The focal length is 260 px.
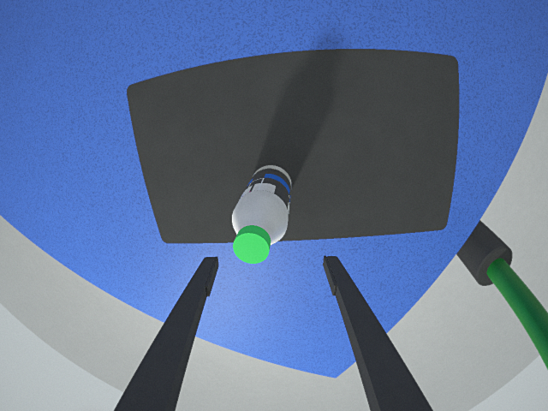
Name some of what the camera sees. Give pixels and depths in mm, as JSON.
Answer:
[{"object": "bottle", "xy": [261, 214], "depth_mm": 229}]

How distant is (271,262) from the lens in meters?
0.404

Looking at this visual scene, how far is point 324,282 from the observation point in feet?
1.348

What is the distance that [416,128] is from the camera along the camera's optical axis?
0.298 m

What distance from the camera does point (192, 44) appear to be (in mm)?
283

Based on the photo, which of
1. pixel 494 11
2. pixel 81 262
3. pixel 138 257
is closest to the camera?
pixel 494 11

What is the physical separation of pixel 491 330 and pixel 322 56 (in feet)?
9.136

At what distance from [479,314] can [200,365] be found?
2549 millimetres

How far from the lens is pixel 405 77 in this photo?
274 millimetres

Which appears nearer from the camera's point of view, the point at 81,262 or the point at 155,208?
the point at 155,208

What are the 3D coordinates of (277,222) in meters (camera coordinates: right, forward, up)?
(0.003, 0.236, -0.015)

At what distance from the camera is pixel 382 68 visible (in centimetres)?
27.4

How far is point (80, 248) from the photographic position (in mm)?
450

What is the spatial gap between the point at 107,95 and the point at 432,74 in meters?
0.458

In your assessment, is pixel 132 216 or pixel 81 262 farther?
pixel 81 262

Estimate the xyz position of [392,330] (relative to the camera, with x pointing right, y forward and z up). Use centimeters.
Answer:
(89.9, 169.8, -95.1)

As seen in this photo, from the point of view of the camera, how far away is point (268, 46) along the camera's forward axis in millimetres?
278

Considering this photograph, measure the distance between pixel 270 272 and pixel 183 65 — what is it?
332 millimetres
